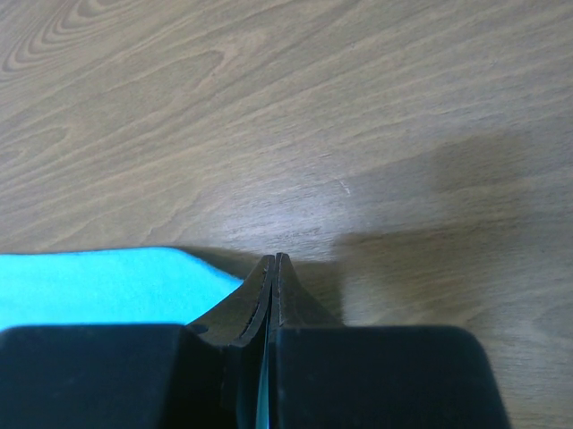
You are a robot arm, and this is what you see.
| the spot at (169, 258) z-depth | 9.0 inches |
| range the spot at (4, 212) to the spot at (133, 163) | 6.9 inches |
| the spot at (440, 222) depth estimate | 6.1 inches |
| the spot at (4, 212) distance from lens | 12.6 inches |
| the spot at (496, 160) depth from viewpoint | 5.7 inches |
| the spot at (133, 163) camera depth | 9.4 inches |
